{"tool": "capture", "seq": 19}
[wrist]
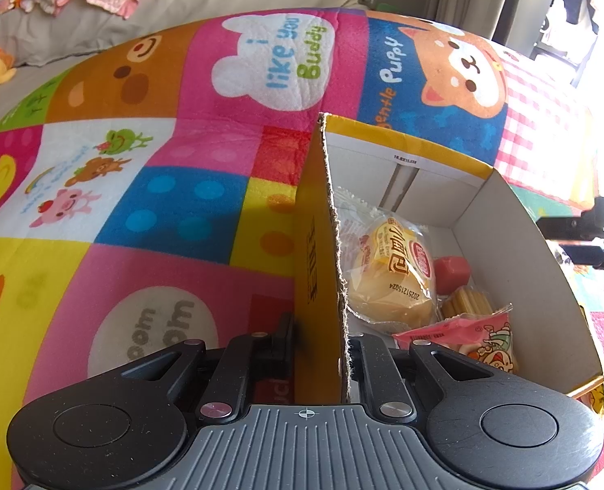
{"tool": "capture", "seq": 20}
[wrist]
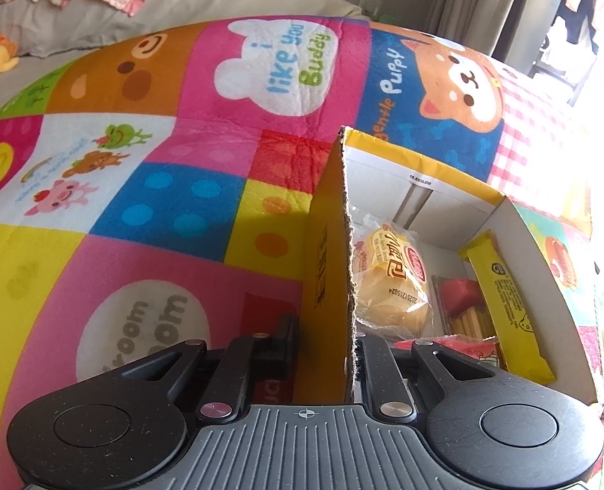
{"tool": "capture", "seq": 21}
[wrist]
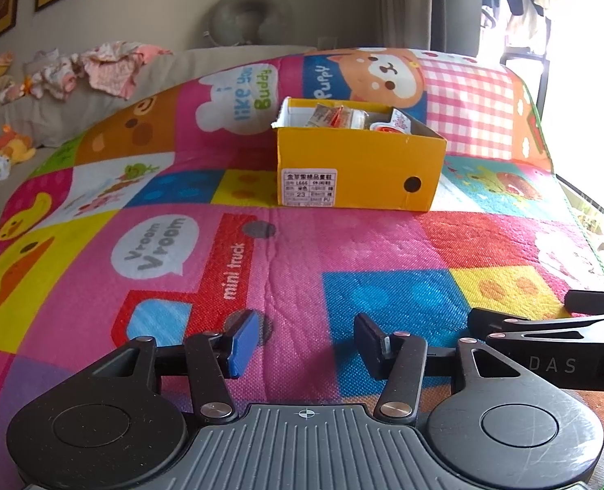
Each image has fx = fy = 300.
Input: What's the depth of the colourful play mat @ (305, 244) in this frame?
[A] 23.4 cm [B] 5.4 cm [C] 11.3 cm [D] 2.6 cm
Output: A
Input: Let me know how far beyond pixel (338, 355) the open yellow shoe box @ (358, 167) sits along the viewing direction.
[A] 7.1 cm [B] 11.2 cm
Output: B
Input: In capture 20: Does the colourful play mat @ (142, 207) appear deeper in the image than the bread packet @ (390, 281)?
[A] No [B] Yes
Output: B
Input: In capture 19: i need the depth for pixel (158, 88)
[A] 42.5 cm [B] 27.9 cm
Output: B
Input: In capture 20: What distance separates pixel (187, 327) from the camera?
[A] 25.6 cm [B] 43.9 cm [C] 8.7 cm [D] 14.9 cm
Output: D
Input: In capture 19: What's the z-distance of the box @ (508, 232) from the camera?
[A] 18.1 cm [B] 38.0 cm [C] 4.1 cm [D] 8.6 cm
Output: A
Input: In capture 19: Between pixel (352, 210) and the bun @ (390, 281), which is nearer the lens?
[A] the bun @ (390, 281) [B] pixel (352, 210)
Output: A
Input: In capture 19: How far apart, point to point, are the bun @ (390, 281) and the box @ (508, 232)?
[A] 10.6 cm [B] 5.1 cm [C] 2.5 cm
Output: A
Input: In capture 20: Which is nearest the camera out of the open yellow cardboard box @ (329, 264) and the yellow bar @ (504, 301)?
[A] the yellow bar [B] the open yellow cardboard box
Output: B
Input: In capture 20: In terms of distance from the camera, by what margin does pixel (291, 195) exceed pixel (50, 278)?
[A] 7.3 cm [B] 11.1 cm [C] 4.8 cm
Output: B
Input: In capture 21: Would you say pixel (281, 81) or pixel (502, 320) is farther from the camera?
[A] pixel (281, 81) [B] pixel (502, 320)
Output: A
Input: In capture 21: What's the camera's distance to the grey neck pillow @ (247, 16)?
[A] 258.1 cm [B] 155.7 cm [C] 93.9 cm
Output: C
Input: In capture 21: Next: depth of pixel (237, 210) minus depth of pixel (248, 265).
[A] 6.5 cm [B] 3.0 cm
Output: A
